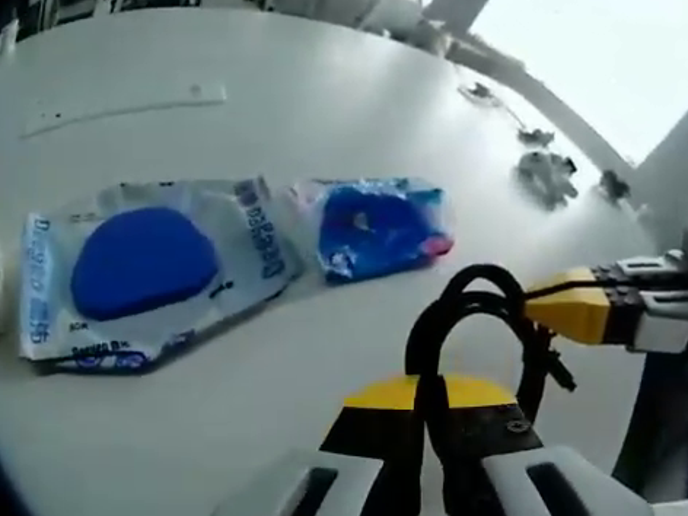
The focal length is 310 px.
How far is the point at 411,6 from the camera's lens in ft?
5.070

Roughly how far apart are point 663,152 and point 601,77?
655 millimetres

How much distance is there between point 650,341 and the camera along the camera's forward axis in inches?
3.64

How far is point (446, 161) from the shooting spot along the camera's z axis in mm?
418

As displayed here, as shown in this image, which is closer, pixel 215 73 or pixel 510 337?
pixel 510 337

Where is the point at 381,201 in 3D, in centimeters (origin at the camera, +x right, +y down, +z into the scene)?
(3.1, -4.8, 26.0)

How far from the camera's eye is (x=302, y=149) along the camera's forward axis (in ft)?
1.034

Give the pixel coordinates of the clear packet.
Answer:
(142, 266)

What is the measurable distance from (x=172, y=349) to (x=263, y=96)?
325 millimetres

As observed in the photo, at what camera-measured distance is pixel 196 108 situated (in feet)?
0.982

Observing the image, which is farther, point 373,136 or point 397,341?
point 373,136

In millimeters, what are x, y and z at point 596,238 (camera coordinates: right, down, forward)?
(527, -38, 492)

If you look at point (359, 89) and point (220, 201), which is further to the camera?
point (359, 89)

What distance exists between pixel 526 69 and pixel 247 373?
242.7 cm

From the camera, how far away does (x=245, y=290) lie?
0.629 feet

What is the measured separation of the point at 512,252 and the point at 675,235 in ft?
6.120

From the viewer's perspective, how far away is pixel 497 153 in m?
0.529

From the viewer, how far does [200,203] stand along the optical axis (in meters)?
0.214
